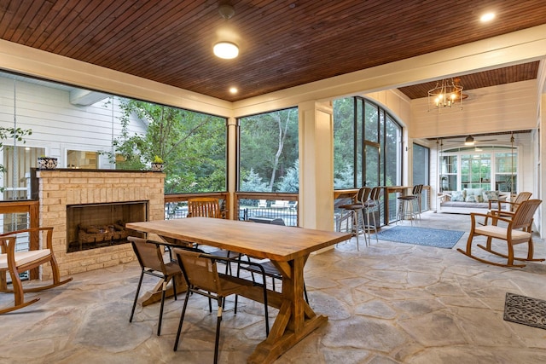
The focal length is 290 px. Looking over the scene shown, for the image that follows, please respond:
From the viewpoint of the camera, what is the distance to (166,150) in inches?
204

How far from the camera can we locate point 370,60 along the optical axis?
13.0 ft

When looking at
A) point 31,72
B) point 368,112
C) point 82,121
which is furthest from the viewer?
point 368,112

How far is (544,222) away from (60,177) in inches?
312

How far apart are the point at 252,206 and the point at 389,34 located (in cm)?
381

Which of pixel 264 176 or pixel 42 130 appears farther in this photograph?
pixel 264 176

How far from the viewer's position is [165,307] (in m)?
2.76

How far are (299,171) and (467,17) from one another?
117 inches

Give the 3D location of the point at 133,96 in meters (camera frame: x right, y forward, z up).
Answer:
(-2.14, 4.50, 1.31)

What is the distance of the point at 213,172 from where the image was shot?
5867 millimetres

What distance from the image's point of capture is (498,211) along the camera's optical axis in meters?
4.76

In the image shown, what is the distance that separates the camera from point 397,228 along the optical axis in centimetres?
701

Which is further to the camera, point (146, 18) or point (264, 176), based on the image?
point (264, 176)

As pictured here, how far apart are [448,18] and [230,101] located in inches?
161

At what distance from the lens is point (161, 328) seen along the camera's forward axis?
7.73 ft

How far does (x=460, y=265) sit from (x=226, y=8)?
424cm

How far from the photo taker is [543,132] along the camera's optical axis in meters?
5.26

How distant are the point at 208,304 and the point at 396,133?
288 inches

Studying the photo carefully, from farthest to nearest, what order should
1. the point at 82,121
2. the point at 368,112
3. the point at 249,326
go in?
the point at 368,112 → the point at 82,121 → the point at 249,326

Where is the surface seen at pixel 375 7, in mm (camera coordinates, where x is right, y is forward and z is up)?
(947, 2709, 1612)

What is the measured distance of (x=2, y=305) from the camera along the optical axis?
110 inches

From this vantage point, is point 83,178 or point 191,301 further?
point 83,178

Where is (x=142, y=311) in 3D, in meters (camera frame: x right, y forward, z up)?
(-1.19, 2.68, -1.18)
